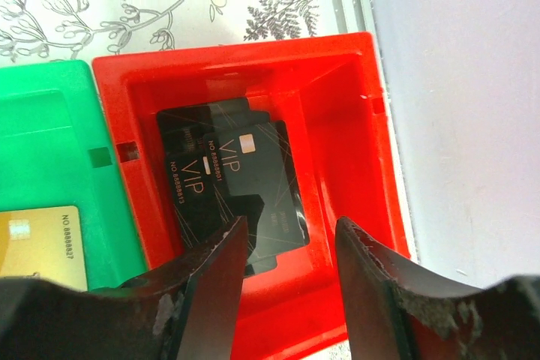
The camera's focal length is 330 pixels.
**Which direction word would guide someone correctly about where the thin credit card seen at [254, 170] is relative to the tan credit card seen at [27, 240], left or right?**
right

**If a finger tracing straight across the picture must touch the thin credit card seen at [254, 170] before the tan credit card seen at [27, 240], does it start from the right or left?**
right

